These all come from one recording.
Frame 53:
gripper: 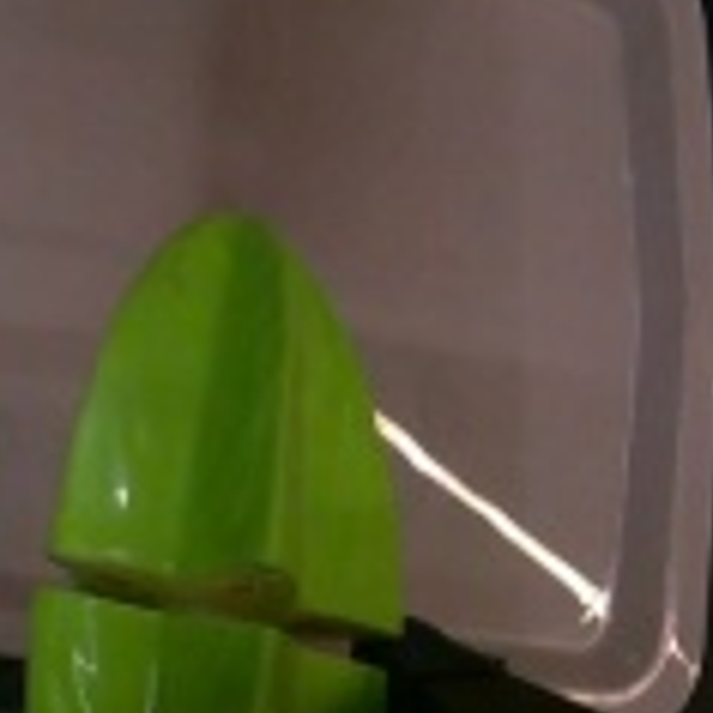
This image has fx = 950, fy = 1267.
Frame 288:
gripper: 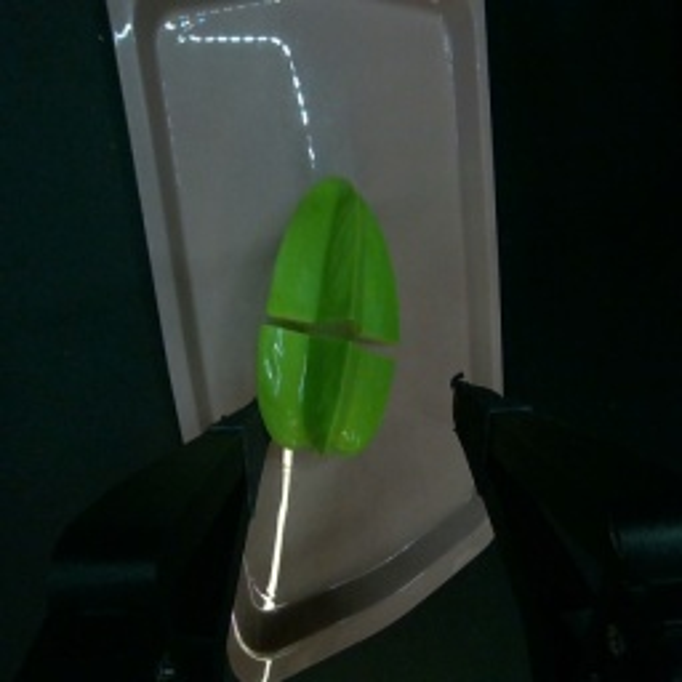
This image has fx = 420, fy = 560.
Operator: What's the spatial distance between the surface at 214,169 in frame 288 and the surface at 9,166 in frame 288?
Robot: About 2.3in.
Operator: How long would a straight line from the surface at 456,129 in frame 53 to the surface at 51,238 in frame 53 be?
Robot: About 3.6in.
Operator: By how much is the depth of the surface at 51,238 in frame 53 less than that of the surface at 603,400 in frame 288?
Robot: 2.3in.
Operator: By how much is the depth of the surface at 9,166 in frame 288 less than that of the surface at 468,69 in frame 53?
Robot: 4.1in.
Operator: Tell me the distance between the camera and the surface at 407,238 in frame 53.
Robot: About 8.4in.
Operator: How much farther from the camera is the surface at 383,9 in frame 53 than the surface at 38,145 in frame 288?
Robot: 3.7in.
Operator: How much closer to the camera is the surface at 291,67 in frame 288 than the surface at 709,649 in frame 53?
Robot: 3.1in.
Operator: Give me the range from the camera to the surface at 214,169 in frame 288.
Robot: About 5.6in.
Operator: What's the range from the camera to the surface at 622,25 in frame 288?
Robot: About 8.4in.
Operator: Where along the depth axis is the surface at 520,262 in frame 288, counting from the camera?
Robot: About 8.0in.
